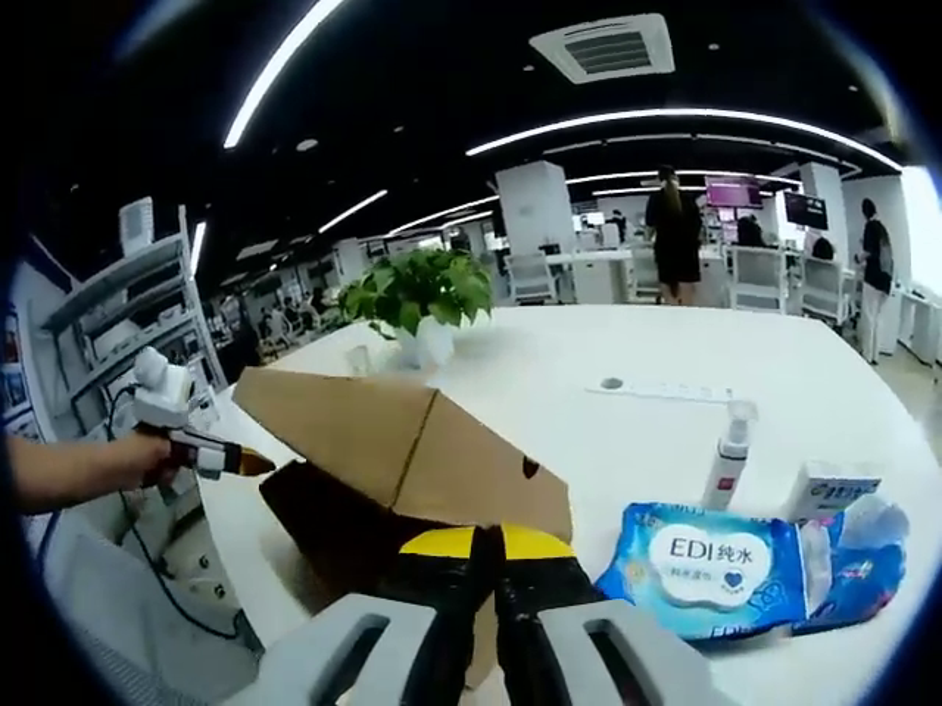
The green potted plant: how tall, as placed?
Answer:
It's 258 millimetres tall.
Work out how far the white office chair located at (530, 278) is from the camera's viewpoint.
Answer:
Close to 3263 millimetres.
